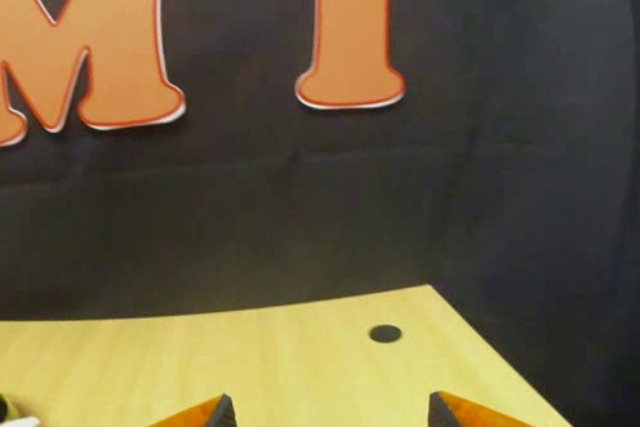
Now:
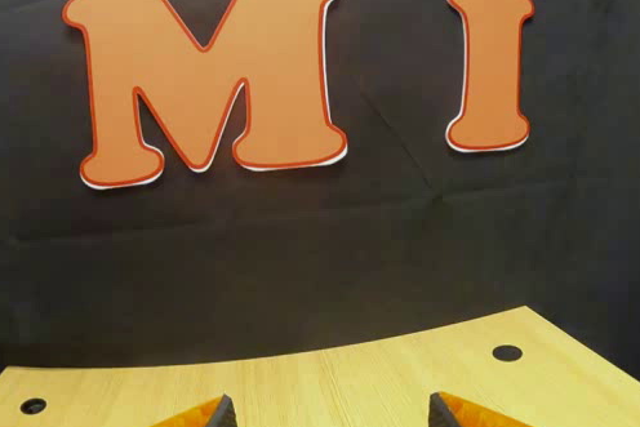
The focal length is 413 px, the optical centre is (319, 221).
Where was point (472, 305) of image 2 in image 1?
[359, 278]
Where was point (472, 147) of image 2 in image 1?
[329, 103]
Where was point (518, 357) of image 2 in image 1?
[395, 339]
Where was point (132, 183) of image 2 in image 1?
[2, 144]
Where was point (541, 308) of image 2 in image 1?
[443, 289]
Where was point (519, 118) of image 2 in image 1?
[389, 73]
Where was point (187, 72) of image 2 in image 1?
[42, 45]
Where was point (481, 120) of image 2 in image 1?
[337, 75]
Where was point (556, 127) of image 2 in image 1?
[444, 85]
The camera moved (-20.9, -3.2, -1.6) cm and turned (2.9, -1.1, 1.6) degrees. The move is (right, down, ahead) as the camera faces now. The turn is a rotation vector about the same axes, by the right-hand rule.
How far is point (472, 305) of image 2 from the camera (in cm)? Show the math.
In image 1: (359, 278)
Lens distortion: too large to triangulate
Depth by eye ≈ 71.3 cm
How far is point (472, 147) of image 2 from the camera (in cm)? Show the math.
In image 1: (329, 103)
Lens distortion: too large to triangulate
Depth by eye ≈ 58.6 cm
